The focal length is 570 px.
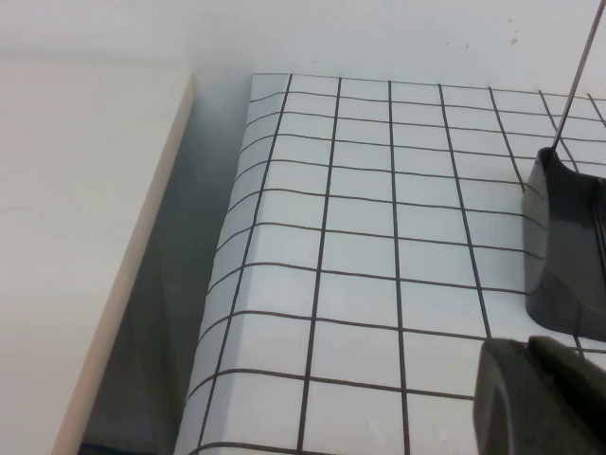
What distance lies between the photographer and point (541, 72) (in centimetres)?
61.4

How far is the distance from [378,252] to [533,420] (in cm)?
32.3

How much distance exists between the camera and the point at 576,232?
42.9 centimetres

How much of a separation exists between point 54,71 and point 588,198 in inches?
21.55

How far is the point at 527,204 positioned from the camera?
17.18 inches

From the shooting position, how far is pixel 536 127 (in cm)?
56.0

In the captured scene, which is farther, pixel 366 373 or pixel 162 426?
pixel 162 426

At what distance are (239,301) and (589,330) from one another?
21.2 centimetres

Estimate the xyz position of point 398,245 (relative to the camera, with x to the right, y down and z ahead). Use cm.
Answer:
(7.0, 0.8, 40.9)

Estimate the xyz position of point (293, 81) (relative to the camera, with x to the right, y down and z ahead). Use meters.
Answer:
(-0.007, -0.167, 0.625)

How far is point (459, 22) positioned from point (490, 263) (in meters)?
0.309

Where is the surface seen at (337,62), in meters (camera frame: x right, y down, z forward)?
(0.042, -0.190, 0.630)

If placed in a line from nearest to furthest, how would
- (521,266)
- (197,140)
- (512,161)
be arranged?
1. (521,266)
2. (512,161)
3. (197,140)

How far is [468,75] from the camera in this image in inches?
24.59

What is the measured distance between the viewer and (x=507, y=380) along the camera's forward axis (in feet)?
0.301

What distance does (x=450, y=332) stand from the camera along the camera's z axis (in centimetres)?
34.6

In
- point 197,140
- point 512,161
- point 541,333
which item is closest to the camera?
point 541,333

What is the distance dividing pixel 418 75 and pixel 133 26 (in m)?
0.316

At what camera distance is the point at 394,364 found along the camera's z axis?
32.5 centimetres

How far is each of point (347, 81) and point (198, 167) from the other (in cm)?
22.6

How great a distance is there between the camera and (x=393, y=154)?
1.681 feet

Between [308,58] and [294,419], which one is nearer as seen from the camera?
[294,419]

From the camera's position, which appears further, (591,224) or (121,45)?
(121,45)
